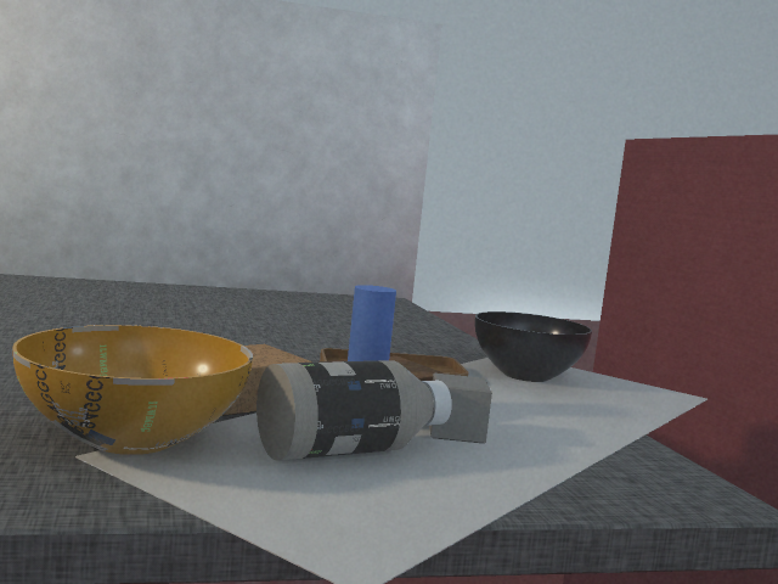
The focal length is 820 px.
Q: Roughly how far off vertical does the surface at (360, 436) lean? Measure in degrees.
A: about 19°
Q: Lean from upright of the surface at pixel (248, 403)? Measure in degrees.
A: about 0°
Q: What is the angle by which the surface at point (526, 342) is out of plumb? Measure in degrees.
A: about 11°
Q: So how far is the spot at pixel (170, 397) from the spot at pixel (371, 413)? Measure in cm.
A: about 12.6 cm
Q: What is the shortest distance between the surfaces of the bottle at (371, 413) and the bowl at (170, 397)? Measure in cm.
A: about 0.8 cm
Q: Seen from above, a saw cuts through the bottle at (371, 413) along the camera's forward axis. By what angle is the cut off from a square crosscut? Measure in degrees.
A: about 31°
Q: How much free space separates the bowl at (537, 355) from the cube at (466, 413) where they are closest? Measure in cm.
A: about 14.8 cm
